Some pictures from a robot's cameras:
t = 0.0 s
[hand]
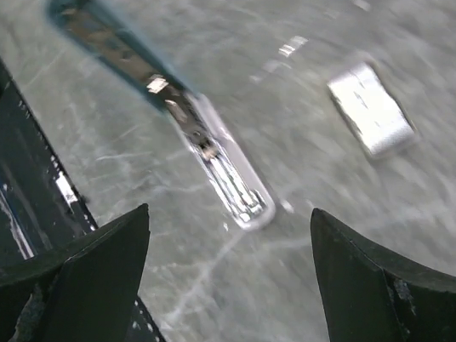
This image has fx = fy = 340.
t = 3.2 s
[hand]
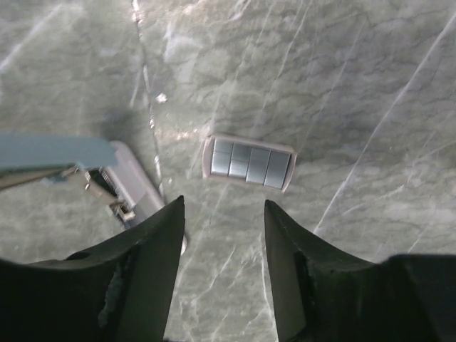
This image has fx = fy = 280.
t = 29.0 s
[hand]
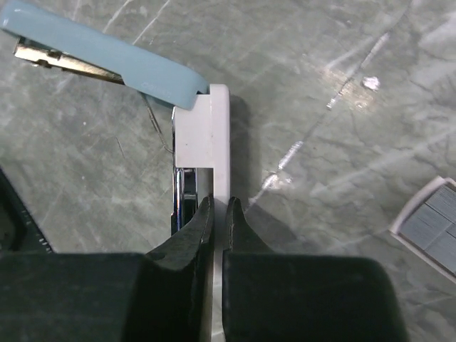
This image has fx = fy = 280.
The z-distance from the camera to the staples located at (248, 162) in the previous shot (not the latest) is 19.2cm.
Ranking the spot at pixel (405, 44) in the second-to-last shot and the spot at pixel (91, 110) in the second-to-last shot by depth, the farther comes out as the spot at pixel (91, 110) in the second-to-last shot.
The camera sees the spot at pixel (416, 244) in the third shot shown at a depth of 11.7cm.
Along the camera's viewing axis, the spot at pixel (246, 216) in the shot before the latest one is 22.0cm out.
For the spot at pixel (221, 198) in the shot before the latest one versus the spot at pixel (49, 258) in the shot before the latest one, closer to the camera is the spot at pixel (221, 198) in the shot before the latest one.
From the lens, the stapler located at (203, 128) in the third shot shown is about 13.9cm away.
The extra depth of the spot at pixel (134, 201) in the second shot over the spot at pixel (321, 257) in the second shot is 12.0cm.
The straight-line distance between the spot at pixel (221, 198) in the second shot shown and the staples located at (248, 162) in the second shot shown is 4.1cm.
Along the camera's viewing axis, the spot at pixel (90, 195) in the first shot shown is 27.9cm out.
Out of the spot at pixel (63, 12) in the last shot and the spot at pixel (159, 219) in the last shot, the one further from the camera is the spot at pixel (63, 12) in the last shot.
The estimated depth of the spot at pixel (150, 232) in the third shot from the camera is 19.7cm.
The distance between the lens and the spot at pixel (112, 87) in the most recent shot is 21.0cm.
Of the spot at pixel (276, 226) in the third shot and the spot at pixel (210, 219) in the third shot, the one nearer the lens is the spot at pixel (210, 219) in the third shot.
